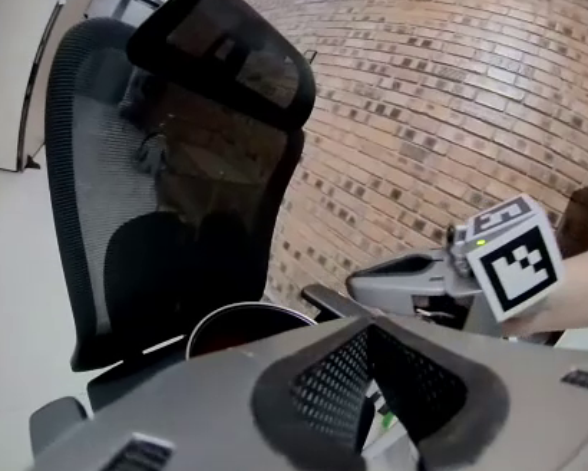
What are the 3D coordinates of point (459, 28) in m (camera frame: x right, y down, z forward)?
(0.615, -0.865, 0.468)

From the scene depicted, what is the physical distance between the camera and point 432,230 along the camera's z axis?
66.3 cm

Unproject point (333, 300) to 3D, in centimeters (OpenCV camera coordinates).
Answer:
(9.6, 17.0, 55.0)

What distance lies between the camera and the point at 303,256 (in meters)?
1.070

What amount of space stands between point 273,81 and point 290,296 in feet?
3.251

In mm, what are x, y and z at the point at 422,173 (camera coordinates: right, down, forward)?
(459, -226, 669)

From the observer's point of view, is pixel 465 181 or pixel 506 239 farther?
pixel 465 181

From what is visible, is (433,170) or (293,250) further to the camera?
(293,250)

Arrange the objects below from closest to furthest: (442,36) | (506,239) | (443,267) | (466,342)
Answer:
(466,342)
(506,239)
(443,267)
(442,36)

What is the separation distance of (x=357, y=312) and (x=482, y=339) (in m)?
0.505

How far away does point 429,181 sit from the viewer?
25.75 inches

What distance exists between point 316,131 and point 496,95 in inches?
31.72

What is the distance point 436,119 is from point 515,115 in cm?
29.7

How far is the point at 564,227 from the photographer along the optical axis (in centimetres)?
31.9

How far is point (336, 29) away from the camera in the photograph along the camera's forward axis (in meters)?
0.872

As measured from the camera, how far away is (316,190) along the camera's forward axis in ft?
3.278

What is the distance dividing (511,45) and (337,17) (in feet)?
3.076

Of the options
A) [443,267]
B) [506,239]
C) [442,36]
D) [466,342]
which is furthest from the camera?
[442,36]

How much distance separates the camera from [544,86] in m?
0.305

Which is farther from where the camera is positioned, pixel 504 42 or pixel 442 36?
pixel 442 36

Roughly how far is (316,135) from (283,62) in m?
0.674

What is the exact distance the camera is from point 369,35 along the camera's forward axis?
29.53 inches

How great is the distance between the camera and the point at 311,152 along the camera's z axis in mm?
1005
